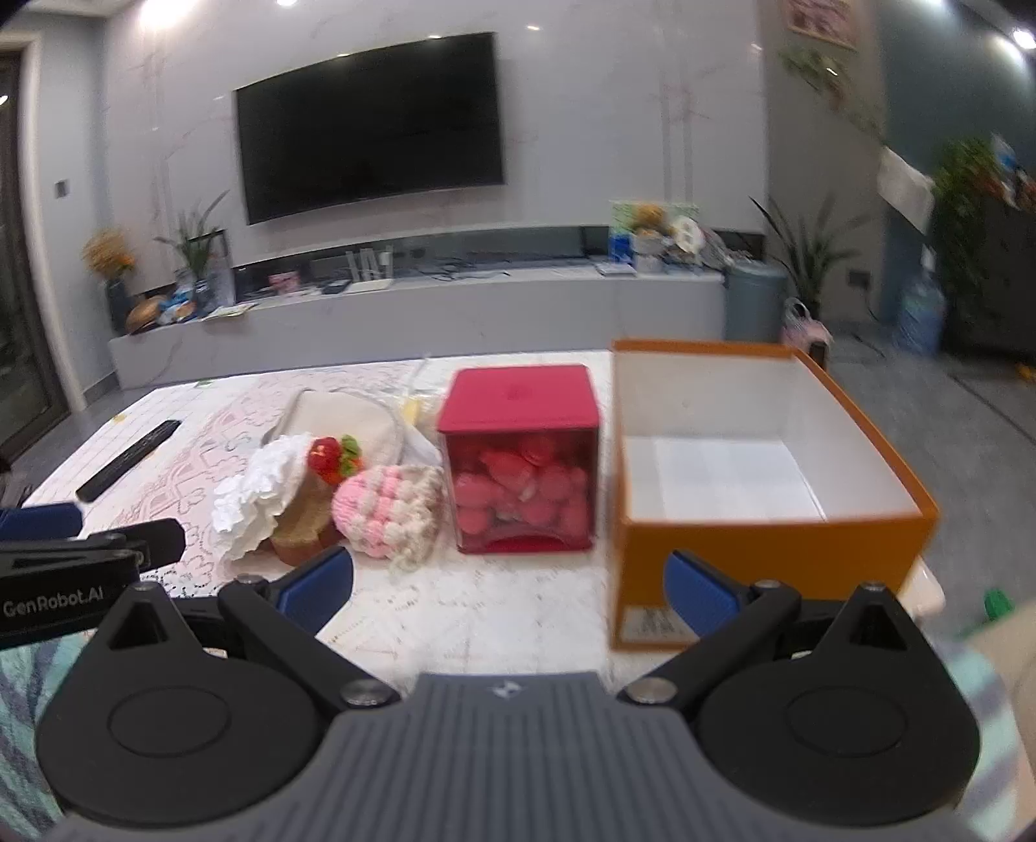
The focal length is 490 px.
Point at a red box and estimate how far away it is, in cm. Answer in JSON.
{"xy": [519, 434], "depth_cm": 36.1}
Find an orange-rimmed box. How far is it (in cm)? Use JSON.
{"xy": [746, 463], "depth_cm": 49.6}
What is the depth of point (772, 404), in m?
0.50
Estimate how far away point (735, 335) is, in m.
1.75
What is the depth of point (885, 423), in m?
1.33
